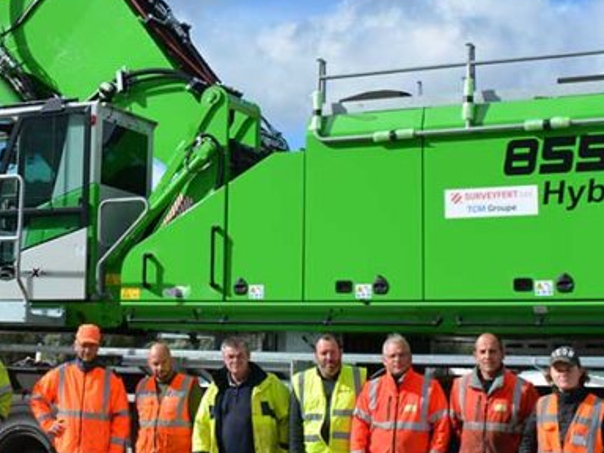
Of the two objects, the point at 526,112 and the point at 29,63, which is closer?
the point at 526,112

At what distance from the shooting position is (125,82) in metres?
11.2

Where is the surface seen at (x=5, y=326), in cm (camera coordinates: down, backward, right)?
(88, -1143, -256)

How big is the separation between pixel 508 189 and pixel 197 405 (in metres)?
2.77

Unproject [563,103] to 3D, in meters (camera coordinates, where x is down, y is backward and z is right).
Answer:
(-0.85, -9.39, 1.76)

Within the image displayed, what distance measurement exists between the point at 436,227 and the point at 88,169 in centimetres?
294

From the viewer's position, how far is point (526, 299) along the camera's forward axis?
9.30m

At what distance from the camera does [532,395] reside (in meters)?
8.97

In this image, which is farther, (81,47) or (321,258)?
(81,47)

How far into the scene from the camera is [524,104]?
9495 mm

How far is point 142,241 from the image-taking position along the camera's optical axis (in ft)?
34.9

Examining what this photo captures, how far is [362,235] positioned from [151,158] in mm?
2240

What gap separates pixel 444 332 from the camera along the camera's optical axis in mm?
9626

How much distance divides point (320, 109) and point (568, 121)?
1.84 m

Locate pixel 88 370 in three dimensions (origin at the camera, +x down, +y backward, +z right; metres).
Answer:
(1.08, -9.99, -1.59)

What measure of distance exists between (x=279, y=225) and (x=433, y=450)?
206 cm

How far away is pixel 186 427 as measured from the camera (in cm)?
979

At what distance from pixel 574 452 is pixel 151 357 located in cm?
298

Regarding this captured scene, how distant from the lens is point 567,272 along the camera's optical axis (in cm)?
917

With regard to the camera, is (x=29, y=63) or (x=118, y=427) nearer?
(x=118, y=427)

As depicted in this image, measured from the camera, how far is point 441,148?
377 inches
